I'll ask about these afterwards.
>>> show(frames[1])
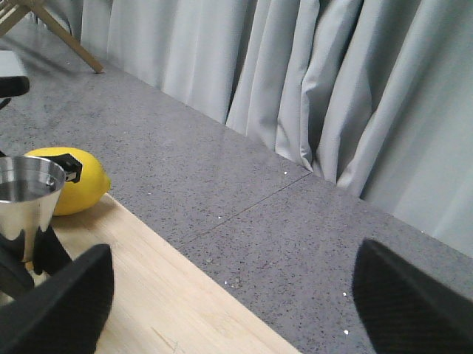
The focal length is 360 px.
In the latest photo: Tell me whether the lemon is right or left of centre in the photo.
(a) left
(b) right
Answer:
(a) left
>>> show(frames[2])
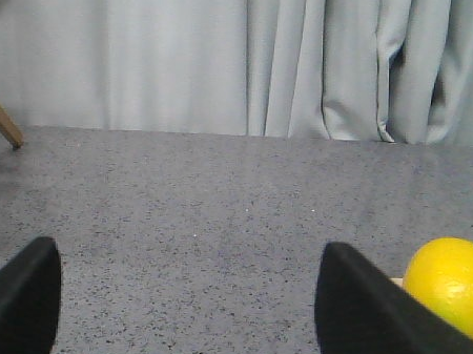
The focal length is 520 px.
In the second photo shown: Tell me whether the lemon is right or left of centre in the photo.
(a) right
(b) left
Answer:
(a) right
